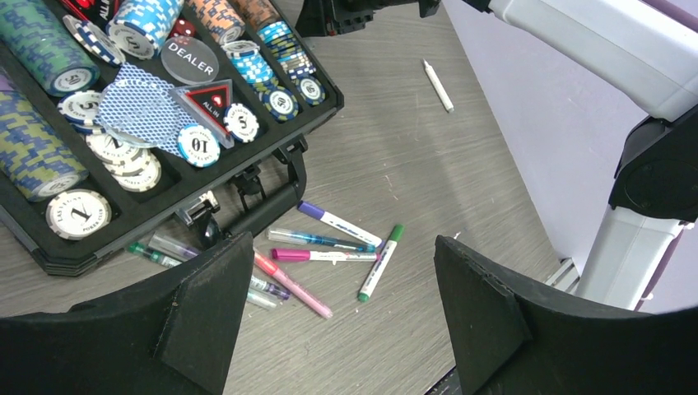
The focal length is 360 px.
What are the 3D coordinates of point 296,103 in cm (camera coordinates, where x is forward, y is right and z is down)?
(38.9, -5.7, -10.6)

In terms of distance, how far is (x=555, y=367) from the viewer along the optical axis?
0.063 metres

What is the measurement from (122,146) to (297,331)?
0.235 metres

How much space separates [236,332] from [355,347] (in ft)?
0.976

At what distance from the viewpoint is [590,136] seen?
0.662m

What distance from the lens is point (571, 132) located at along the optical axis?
0.682 meters

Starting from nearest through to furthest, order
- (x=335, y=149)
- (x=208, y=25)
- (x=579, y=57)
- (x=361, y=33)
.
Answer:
(x=579, y=57) → (x=208, y=25) → (x=335, y=149) → (x=361, y=33)

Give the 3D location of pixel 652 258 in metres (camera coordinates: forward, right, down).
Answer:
(0.336, 0.290, 0.056)

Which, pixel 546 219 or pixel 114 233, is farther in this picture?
pixel 546 219

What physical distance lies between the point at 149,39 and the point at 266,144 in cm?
12.9

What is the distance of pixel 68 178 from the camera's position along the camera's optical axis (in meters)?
0.247

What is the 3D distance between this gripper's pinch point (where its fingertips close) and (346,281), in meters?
0.278

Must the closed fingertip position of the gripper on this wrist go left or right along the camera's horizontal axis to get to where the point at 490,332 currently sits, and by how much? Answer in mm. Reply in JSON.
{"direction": "right", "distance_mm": 39}

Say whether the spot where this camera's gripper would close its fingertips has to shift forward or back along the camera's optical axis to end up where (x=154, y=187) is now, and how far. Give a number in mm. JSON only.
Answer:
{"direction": "forward", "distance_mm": 151}

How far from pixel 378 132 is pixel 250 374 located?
0.357 meters

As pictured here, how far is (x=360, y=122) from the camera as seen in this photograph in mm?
514

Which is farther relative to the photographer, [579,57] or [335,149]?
[335,149]

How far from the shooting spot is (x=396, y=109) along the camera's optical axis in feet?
1.873

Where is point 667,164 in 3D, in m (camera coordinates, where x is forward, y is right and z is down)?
(0.280, 0.255, -0.028)

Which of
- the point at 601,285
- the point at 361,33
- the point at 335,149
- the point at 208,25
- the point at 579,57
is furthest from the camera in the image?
the point at 361,33

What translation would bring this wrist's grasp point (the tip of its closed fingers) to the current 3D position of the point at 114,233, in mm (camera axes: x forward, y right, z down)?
(107, -168, 6)

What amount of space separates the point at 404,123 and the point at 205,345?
1.697 ft

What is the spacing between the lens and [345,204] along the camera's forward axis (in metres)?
0.452

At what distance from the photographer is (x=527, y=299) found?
77 millimetres

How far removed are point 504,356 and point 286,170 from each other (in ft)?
1.182

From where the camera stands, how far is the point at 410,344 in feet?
1.451
